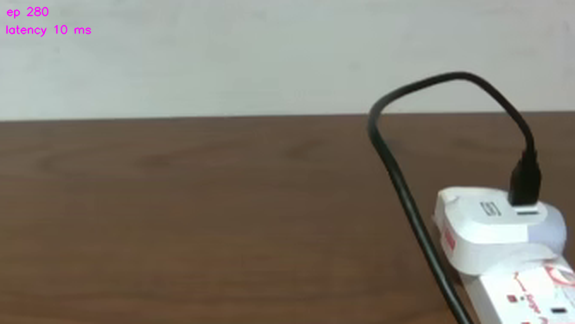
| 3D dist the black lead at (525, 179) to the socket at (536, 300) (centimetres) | 7.4 |
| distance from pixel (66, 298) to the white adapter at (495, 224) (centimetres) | 27.9 |
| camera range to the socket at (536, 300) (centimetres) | 31.7 |
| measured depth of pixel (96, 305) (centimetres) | 35.3 |
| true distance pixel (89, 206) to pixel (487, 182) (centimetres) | 33.7 |
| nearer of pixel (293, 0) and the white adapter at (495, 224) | white adapter at (495, 224) |
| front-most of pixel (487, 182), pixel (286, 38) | pixel (487, 182) |
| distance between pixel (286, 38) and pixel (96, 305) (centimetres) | 34.5 |
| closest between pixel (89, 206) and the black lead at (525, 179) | black lead at (525, 179) |
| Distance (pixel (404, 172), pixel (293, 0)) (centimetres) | 21.0 |
